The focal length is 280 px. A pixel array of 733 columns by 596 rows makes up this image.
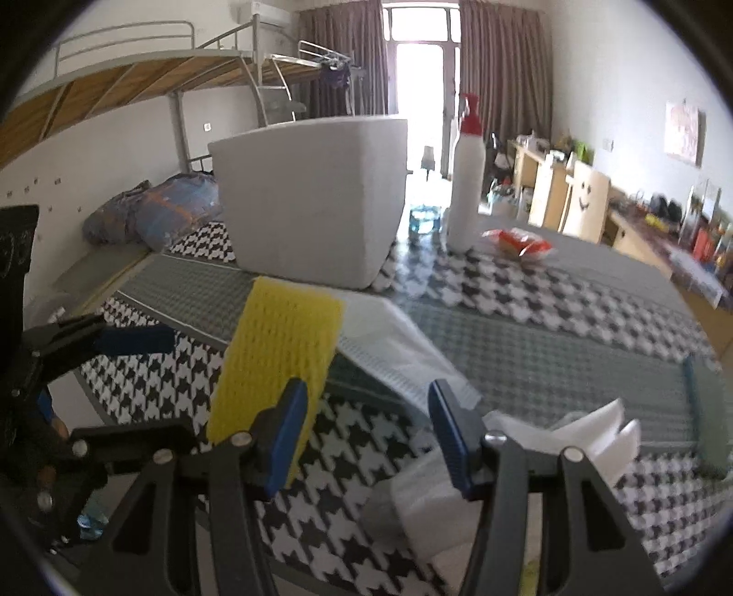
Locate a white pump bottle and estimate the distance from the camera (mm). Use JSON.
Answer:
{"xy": [465, 183], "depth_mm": 274}

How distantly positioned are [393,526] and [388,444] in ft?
0.17

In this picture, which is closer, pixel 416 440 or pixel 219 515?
pixel 219 515

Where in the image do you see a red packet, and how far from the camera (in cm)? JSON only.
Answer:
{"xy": [522, 242], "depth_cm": 30.7}

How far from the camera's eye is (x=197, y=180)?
1.14 metres

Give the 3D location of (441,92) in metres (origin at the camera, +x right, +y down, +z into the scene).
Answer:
(0.946, -2.776, 2.656)

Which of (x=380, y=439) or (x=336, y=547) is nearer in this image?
(x=336, y=547)

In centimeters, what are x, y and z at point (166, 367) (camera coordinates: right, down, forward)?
(-17.5, 4.8, 19.7)

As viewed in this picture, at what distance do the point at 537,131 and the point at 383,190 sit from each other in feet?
11.87

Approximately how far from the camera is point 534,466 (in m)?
0.06

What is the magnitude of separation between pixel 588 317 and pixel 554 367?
0.10 meters

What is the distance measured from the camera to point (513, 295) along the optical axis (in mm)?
261

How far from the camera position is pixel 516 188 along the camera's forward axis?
2.14 meters

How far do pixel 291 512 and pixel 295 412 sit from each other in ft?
0.26

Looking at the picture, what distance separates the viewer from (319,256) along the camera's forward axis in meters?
0.26

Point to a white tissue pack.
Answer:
(458, 494)

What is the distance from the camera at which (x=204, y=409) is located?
0.17 meters

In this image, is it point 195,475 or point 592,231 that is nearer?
point 195,475

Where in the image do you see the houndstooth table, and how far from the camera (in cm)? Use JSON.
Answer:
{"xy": [549, 284], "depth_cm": 27.5}

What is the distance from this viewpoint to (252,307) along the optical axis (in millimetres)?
149

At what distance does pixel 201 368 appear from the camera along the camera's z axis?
19.9 cm
